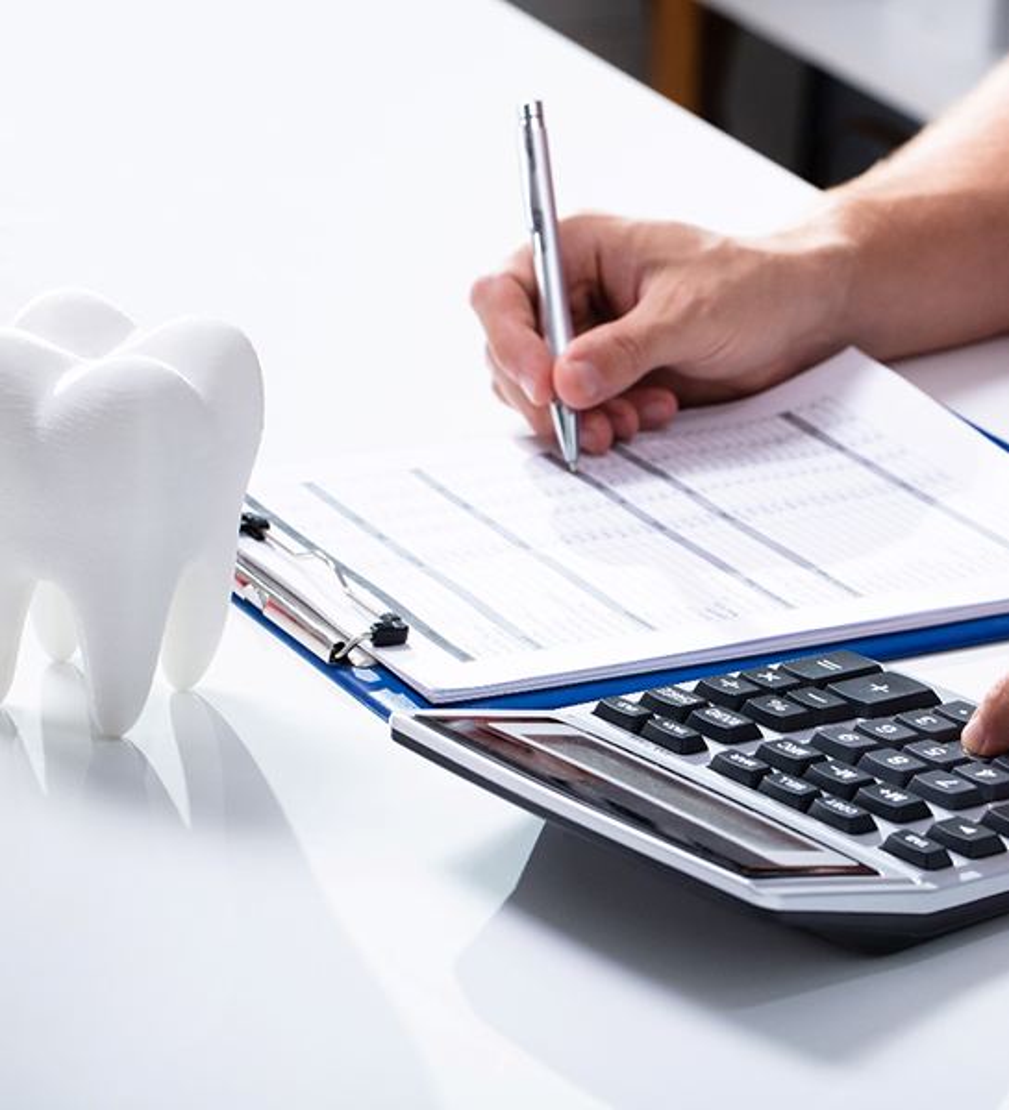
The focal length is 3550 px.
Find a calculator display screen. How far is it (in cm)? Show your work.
Position in the image: (647, 796)
Endpoints: (432, 715), (865, 874)
Apparent size = √((865 − 432)² + (874 − 715)²) = 461 px
Real size ≈ 11.9 cm
Depth = focal length × real size / apparent size = 3550 × 11.9 / 461 = 91.6 cm
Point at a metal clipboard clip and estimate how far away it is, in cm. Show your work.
Position in the image: (300, 607)
Endpoints: (239, 546), (400, 646)
Apparent size = √((400 − 239)² + (646 − 546)²) = 190 px
Real size ≈ 5.7 cm
Depth = focal length × real size / apparent size = 3550 × 5.7 / 190 = 106.5 cm
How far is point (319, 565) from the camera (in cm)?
109.0
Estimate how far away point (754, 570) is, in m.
1.120
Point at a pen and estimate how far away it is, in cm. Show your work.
Position in the image: (548, 259)
Endpoints: (530, 104), (571, 470)
Apparent size = √((571 − 530)² + (470 − 104)²) = 368 px
Real size ≈ 13.3 cm
Depth = focal length × real size / apparent size = 3550 × 13.3 / 368 = 128.3 cm
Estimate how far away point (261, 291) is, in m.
1.377
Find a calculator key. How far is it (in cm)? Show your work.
Position in the image: (885, 694)
Endpoints: (830, 687), (937, 698)
Apparent size = √((937 − 830)² + (698 − 687)²) = 108 px
Real size ≈ 3.0 cm
Depth = focal length × real size / apparent size = 3550 × 3.0 / 108 = 98.6 cm
